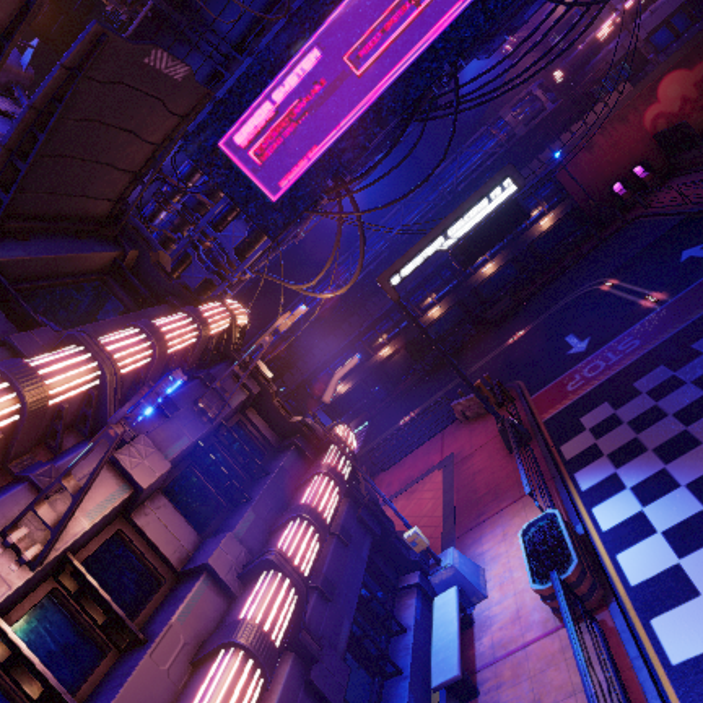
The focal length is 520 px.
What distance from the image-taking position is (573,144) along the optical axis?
36.2 m

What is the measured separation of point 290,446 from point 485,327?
26.6 meters

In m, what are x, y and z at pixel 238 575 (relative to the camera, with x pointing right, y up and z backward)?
(-1.86, -3.63, -8.36)

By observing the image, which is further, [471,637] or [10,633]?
[471,637]

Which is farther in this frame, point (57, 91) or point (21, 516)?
point (57, 91)

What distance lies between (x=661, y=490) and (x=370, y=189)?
51.8m

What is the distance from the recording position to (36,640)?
246 inches

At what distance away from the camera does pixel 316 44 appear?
15.9 m

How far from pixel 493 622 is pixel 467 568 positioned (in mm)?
1450

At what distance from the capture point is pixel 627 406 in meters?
15.3

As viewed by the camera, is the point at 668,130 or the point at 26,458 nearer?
the point at 26,458

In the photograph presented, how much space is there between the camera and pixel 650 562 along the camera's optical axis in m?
10.0

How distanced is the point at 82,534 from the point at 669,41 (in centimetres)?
4342

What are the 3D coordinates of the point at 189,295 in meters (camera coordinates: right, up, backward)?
(-4.17, 1.43, -13.08)

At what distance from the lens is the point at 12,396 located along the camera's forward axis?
6318 mm

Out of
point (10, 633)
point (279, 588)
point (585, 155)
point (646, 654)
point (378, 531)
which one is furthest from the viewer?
point (585, 155)

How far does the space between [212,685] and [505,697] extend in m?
5.90

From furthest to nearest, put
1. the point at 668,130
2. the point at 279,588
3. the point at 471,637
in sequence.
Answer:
the point at 668,130
the point at 471,637
the point at 279,588

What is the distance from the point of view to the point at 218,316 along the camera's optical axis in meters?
12.3

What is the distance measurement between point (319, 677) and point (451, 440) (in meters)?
15.1

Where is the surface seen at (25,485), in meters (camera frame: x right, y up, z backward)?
(-4.30, -1.76, -6.61)

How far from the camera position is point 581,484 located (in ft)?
44.6

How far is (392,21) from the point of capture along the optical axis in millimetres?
15719
